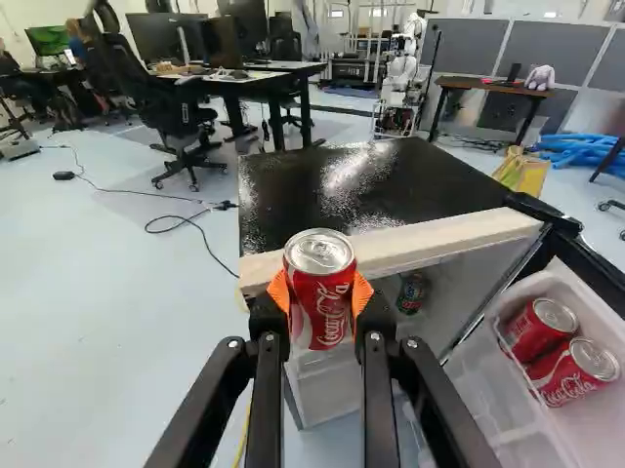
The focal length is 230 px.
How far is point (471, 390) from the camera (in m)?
0.456
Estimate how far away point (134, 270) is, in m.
1.320
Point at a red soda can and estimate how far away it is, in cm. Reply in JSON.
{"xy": [319, 314], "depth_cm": 18.6}
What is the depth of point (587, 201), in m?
1.862
